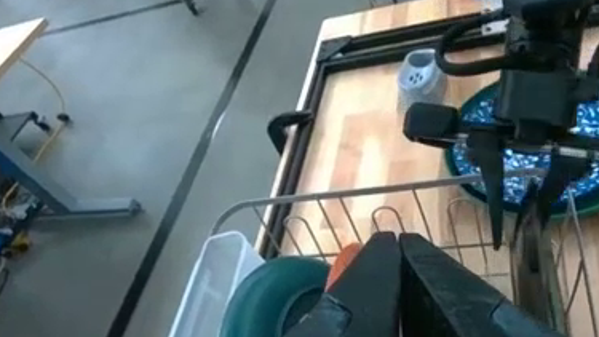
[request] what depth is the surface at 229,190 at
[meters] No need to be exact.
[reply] About 2.15 m.
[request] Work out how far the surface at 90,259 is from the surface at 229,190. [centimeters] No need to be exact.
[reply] Looks like 64 cm.
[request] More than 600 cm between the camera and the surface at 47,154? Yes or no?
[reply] No
